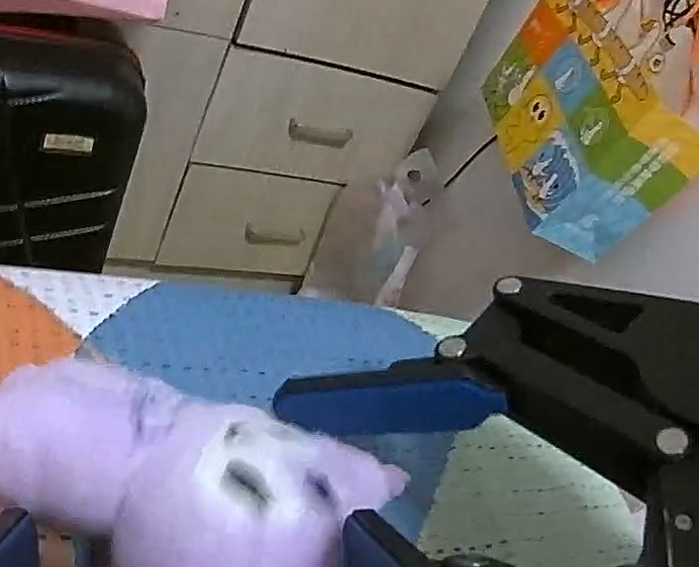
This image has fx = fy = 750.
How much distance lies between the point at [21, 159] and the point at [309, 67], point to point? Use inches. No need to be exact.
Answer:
I get 18 in.
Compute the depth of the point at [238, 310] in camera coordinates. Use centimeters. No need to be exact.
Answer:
Approximately 27 cm.
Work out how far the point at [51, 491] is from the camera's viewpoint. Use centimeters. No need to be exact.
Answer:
The depth is 14 cm.
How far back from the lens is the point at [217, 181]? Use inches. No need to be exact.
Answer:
42 in, roughly.
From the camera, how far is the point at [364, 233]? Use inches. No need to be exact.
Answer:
The camera is 44 in from the point at [364, 233].
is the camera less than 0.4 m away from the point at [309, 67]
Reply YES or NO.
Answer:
NO
